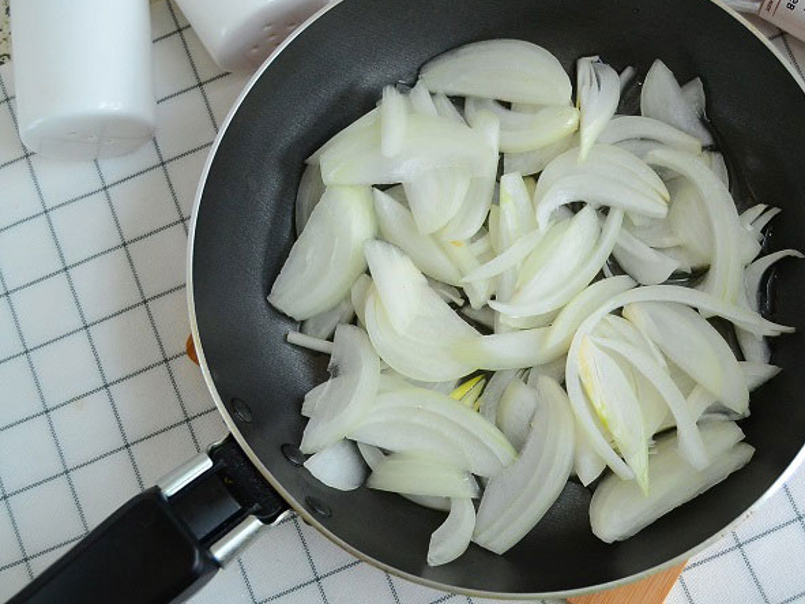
The real-world width of the onion slice @ (529, 475) is close to 2.0 cm.
In real life, the onion slice @ (529, 475) is about 5.9 cm long.
Measured in 3D, the distance from the pan interior @ (568, 29) to the onion slice @ (529, 475) is 16.6 cm.
